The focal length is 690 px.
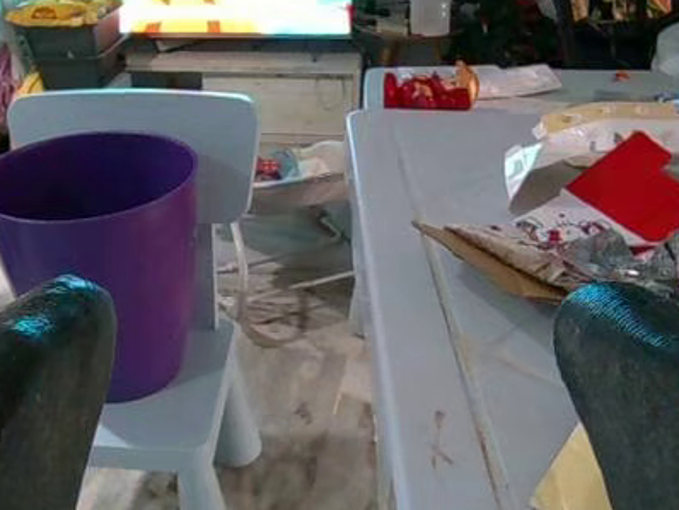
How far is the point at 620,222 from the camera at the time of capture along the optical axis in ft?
1.24

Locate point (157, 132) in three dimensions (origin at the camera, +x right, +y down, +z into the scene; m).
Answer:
(-0.261, -0.176, 0.974)

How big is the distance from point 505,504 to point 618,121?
0.30 metres

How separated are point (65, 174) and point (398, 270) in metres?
0.73

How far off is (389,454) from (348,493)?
962 mm

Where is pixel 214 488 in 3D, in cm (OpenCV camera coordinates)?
(-16.8, 31.0, 90.3)

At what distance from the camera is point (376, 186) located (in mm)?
438

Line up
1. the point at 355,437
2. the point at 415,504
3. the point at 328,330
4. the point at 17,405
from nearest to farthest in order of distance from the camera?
the point at 17,405 → the point at 415,504 → the point at 355,437 → the point at 328,330

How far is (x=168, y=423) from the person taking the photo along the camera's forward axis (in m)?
0.89

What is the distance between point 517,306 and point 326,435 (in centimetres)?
99.9

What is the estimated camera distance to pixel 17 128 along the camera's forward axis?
3.194 ft

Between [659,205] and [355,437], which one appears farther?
[355,437]

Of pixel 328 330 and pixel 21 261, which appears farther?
pixel 328 330

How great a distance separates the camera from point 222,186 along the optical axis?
0.99m

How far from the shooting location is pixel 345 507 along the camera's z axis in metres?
1.12

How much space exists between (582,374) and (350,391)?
4.257ft

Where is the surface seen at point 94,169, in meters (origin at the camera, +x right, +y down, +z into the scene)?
(-0.346, -0.121, 0.954)

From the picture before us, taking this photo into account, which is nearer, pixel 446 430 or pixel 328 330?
pixel 446 430

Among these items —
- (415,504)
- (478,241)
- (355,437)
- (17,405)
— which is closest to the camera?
(17,405)

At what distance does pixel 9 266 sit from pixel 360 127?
0.51 m

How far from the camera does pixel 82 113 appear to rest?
38.08 inches

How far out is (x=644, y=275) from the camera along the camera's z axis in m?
0.31

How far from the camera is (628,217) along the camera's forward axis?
1.241ft
